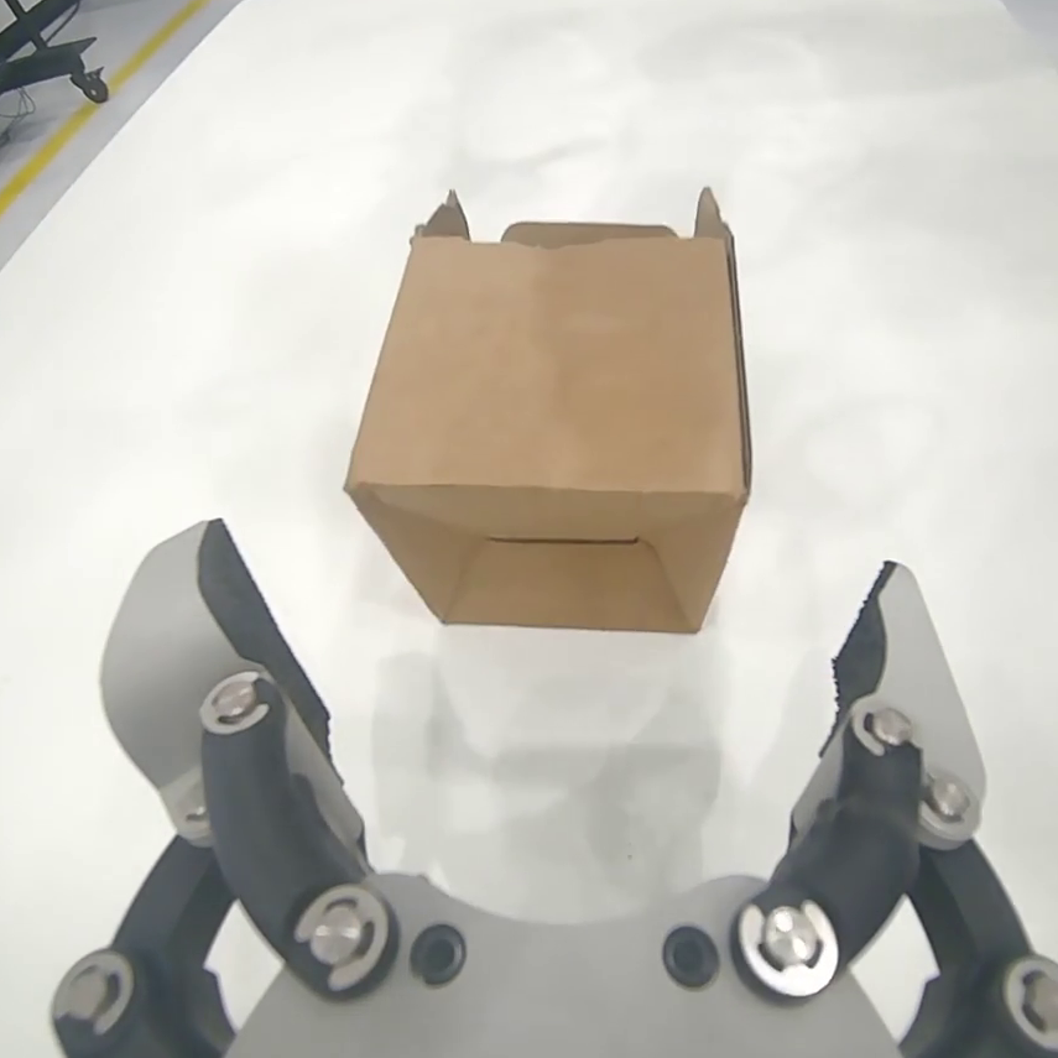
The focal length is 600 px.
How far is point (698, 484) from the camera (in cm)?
10.6
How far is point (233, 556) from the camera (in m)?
0.103
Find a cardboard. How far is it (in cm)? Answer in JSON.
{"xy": [550, 462], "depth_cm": 11.3}
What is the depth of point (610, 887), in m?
0.150
